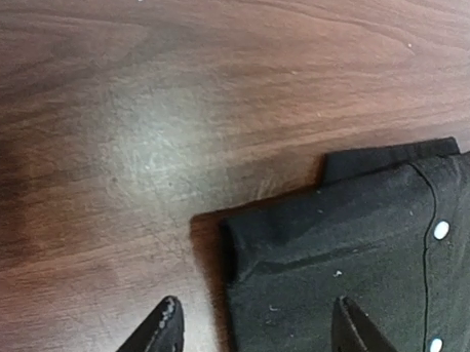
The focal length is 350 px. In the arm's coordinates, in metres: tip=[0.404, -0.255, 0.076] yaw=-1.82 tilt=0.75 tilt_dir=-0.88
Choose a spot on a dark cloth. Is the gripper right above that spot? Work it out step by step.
Dark cloth: at (355, 238)
Spot straight below the gripper: (187, 267)
Gap right in the image ≈ 0.076 m
Gap up in the image ≈ 0.013 m
Image right, in the arm's axes = (cos(yaw), sin(yaw)) = (cos(-1.82), sin(-1.82)) = (-0.247, -0.969)
Image up, in the arm's axes = (-sin(yaw), cos(yaw)) = (0.969, -0.247)
Move = gap right × image right + gap up × image up = 0.076 × (-0.247, -0.969) + 0.013 × (0.969, -0.247) = (-0.006, -0.077) m
New position = tip + move = (0.404, -0.255) + (-0.006, -0.077) = (0.398, -0.332) m
Length of the move = √((-0.006)² + (-0.077)²) = 0.077 m
Lined up (within 0.02 m)? 0.077 ≥ 0.02, so no
